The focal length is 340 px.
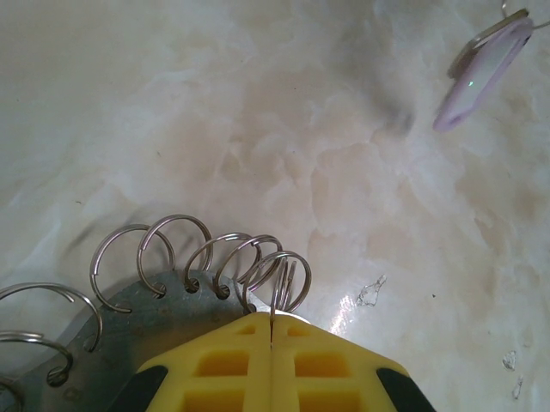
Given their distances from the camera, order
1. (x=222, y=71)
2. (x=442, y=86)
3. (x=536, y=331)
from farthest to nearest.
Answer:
(x=442, y=86), (x=536, y=331), (x=222, y=71)

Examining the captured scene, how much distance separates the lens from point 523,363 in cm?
14.1

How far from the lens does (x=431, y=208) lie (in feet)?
0.486

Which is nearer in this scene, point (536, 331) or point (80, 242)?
point (80, 242)

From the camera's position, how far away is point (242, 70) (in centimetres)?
13.1

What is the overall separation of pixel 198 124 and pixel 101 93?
31 millimetres

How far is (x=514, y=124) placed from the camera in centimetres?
19.7

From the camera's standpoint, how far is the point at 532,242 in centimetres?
16.8

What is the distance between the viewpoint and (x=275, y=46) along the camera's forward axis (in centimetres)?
14.2

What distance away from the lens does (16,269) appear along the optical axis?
8.4 centimetres

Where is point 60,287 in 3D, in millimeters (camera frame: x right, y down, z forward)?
(-54, 20, 86)

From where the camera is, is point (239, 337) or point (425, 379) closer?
point (239, 337)

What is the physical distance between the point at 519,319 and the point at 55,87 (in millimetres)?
201

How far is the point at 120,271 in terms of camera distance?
9.3 centimetres

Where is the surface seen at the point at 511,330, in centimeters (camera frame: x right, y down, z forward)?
(10.5, 5.2, 14.4)

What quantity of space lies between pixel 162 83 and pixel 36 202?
5.5 centimetres

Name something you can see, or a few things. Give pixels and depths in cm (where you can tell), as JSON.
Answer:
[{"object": "keyring", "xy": [160, 290]}, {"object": "lilac tag", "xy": [483, 73]}, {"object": "table", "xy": [257, 103], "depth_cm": 12.9}]

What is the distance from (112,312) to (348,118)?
11.5 centimetres
